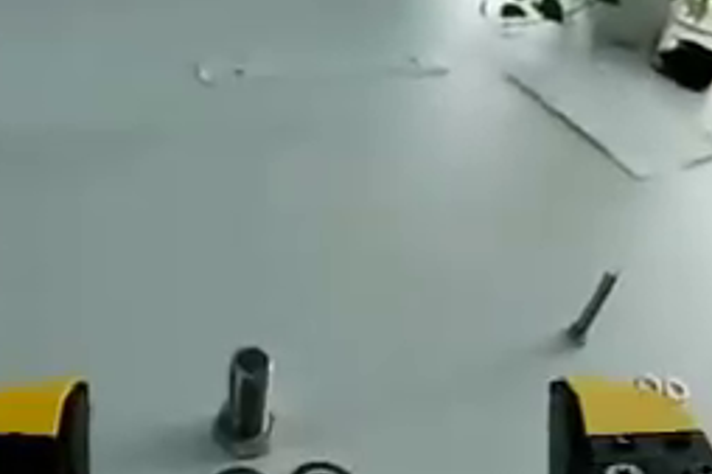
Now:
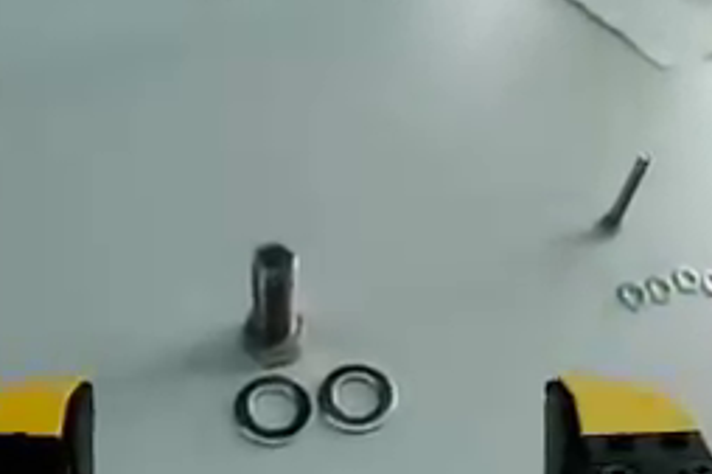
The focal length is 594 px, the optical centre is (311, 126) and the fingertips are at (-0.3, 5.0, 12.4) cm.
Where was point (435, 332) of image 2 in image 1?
[400, 434]
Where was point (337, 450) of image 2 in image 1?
out of view
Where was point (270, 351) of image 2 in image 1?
[241, 445]
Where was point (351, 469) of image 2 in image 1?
out of view
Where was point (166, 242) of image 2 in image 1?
[146, 331]
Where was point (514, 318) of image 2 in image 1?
[477, 422]
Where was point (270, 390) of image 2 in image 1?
out of view
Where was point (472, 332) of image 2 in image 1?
[435, 434]
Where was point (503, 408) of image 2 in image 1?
out of view
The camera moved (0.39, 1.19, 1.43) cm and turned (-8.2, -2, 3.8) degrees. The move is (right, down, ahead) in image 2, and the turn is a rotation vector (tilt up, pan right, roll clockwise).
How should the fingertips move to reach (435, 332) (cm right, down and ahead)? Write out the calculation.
Match in image 1: (400, 434)
Lens distortion: too large to triangulate
Estimated depth ≈ 29.2 cm
Right of the camera ≈ 6.5 cm
Down from the camera ≈ 10.7 cm
From the fingertips = (right, down, depth) - fingertips = (6.5, 10.7, 29.2) - (-0.3, 5.0, 12.4) = (6.8, 5.7, 16.8) cm
If I closed now, would that point be between the fingertips? no
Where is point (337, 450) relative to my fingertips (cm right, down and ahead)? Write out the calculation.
Match in image 1: out of view, so can't triangulate
Estimated depth ≈ 24.0 cm
Right of the camera ≈ 1.2 cm
Down from the camera ≈ 14.6 cm
From the fingertips = (right, down, depth) - fingertips = (1.2, 14.6, 24.0) - (-0.3, 5.0, 12.4) = (1.5, 9.6, 11.6) cm
If I closed now, would that point be between the fingertips? no
